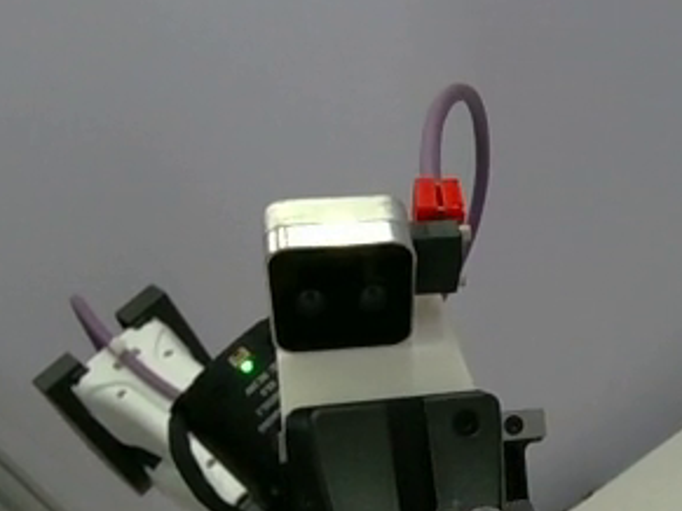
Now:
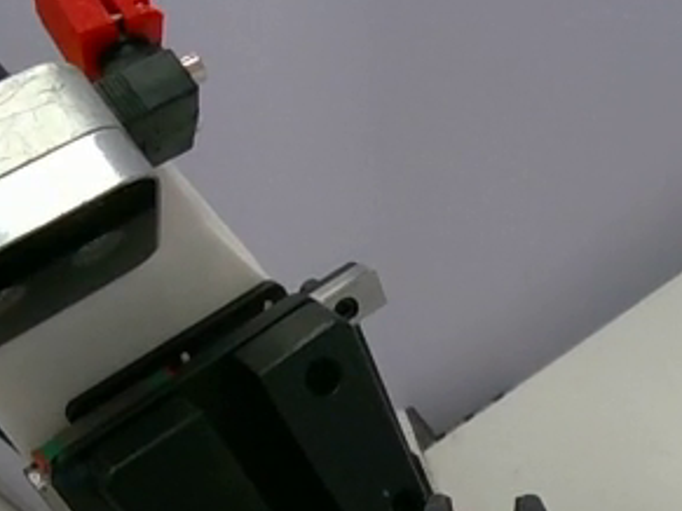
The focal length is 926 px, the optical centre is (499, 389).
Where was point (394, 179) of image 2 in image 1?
[492, 296]
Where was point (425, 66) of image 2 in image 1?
[519, 197]
